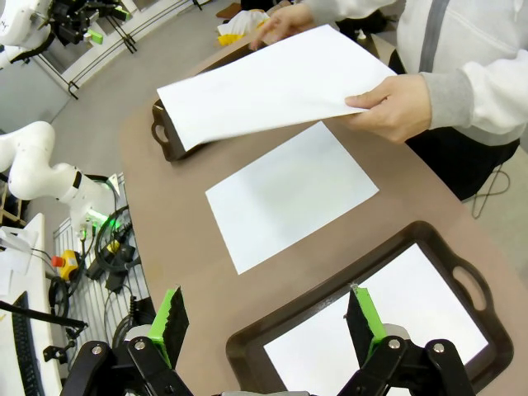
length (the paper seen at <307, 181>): 294 mm
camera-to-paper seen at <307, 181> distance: 565 mm
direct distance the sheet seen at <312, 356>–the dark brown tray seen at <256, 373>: 98 mm
